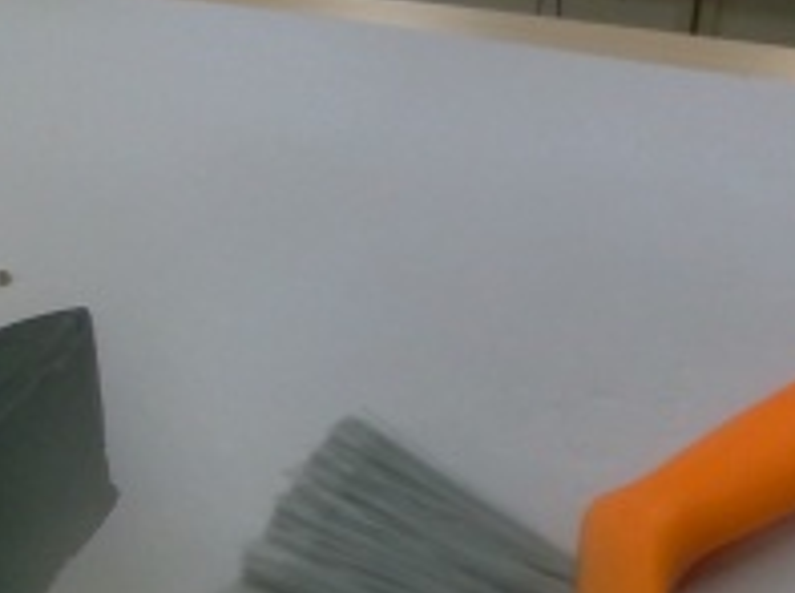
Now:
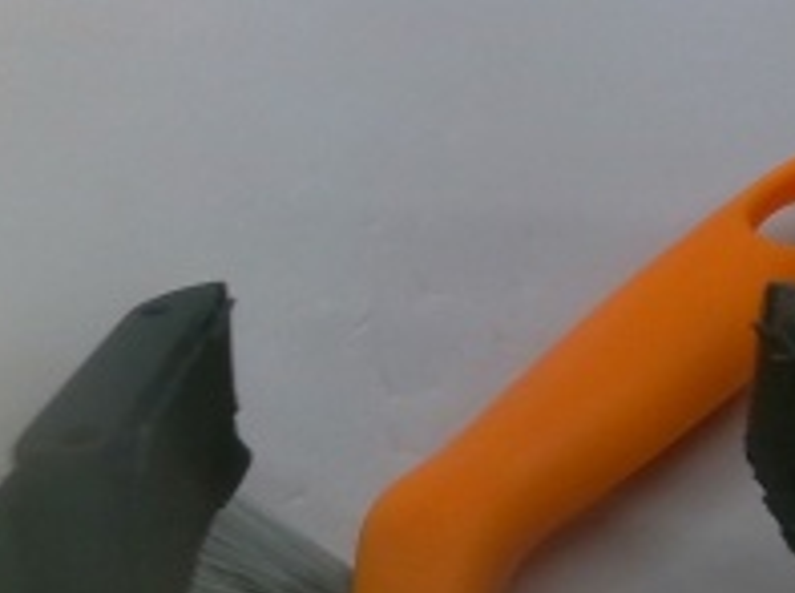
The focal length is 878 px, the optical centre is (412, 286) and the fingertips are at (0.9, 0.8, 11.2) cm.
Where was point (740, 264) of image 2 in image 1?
out of view
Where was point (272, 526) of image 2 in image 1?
[501, 520]
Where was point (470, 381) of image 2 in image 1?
[641, 458]
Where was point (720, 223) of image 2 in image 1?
out of view
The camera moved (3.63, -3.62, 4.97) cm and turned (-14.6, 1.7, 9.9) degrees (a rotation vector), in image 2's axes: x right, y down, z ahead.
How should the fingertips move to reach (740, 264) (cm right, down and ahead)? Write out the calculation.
Match in image 1: out of view, so can't triangulate
Estimated depth ≈ 13.0 cm
Right of the camera = (x - centre x) * depth / focal length = (740 - 412) * 13.0 / 878 = 4.9 cm
Down from the camera = (y - centre y) * depth / focal length = (264 - 286) * 13.0 / 878 = -0.3 cm
Offset = (right, down, depth) - fingertips = (4.9, -0.3, 13.0) - (0.9, 0.8, 11.2) = (4.0, -1.1, 1.8) cm
If I closed now, would that point be between the fingertips? no
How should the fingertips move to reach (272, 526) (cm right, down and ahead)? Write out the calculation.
Match in image 1: (501, 520)
Lens distortion: small
With the camera's turn undone = (501, 520) rotated by (14.6, -1.7, -9.9) degrees = (491, 276)
Disparity in y = 276 - 526 = -250 px
Pixels from centre = 276 - 286 = -10 px
Depth = (focal length * move down - pixels from centre * move ahead) / disparity = (878 * (-3.62) - (-10) * 4.97) / (-250) = (-3178.36 - (-49.7)) / (-250) = -3128.66 / (-250) = 12.5 cm
Right of the camera = (x - centre x) * depth / focal length = (272 - 412) * 12.5 / 878 = -2.0 cm
Down from the camera = (y - centre y) * depth / focal length = (526 - 286) * 12.5 / 878 = 3.4 cm
Offset = (right, down, depth) - fingertips = (-2.0, 3.4, 12.5) - (0.9, 0.8, 11.2) = (-2.9, 2.6, 1.3) cm
If I closed now, would that point be between the fingertips? no
